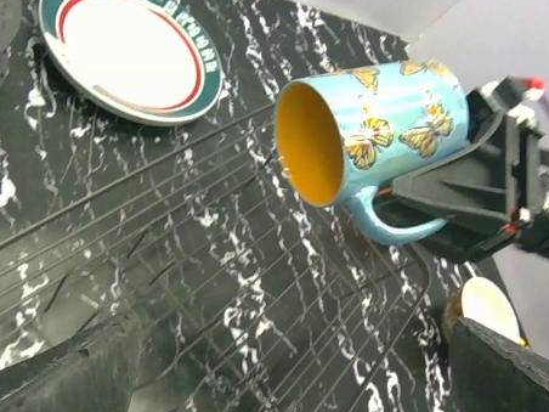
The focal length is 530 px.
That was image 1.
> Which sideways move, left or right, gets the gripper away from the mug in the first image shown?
left
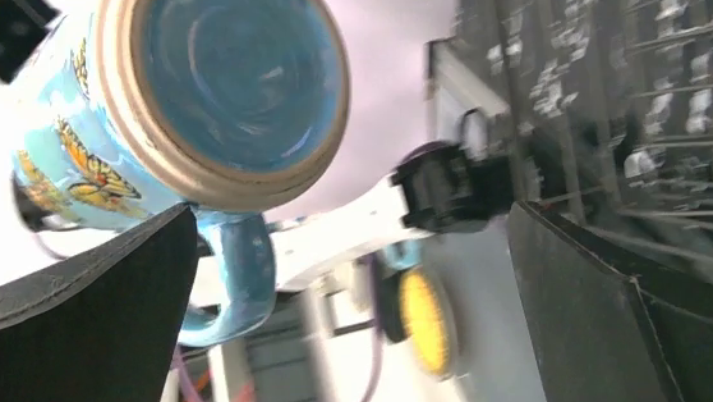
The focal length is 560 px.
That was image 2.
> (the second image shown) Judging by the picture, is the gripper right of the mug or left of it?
right
